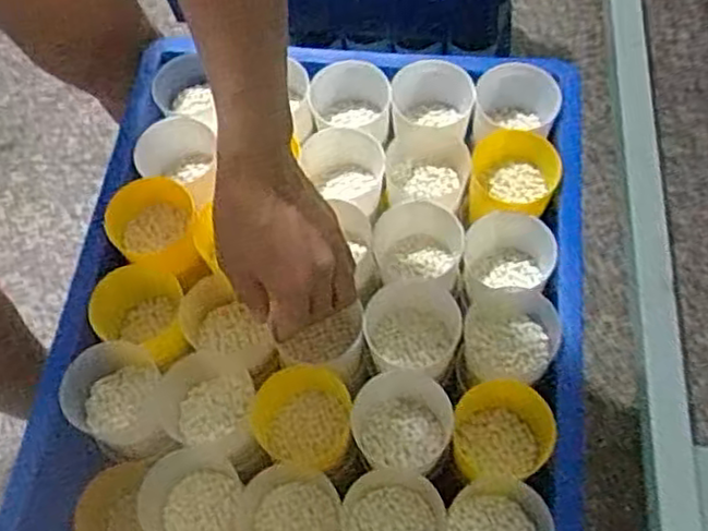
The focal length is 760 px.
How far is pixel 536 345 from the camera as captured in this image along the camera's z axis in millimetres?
528

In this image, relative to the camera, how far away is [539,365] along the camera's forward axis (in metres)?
0.52

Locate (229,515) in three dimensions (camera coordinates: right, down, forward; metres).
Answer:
(-0.082, 0.165, 0.500)

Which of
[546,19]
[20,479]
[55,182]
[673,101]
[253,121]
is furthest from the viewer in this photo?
[673,101]

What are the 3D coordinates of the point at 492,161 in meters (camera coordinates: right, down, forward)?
(0.106, -0.080, 0.580)

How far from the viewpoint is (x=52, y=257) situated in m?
1.09

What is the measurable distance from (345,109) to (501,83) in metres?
0.14

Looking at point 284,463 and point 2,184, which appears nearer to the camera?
point 284,463

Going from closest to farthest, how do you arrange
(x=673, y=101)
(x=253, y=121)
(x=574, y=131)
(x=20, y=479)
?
(x=253, y=121) → (x=20, y=479) → (x=574, y=131) → (x=673, y=101)

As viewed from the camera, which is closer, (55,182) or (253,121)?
(253,121)

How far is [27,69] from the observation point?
123.8 cm

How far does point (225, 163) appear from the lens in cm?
42.4

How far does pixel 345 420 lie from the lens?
0.51 metres

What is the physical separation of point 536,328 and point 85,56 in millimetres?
437

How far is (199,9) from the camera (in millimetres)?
378

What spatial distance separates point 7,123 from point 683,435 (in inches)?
41.78

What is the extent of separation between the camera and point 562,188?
55.5cm

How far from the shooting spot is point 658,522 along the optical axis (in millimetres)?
898

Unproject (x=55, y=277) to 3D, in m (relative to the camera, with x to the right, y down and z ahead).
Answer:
(-0.419, 0.017, 1.076)

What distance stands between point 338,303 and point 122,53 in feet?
1.05

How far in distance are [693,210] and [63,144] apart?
1.04 meters

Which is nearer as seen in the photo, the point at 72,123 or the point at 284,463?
the point at 284,463

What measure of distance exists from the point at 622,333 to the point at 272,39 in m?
0.79
